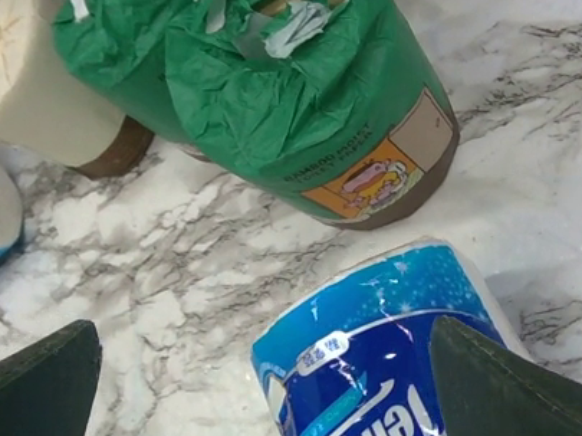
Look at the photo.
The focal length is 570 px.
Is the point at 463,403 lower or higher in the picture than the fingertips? lower
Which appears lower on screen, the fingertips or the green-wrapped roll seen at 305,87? the fingertips
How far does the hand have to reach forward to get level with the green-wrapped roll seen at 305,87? ~11.6 cm
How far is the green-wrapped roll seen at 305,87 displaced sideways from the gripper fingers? 1.5 cm right
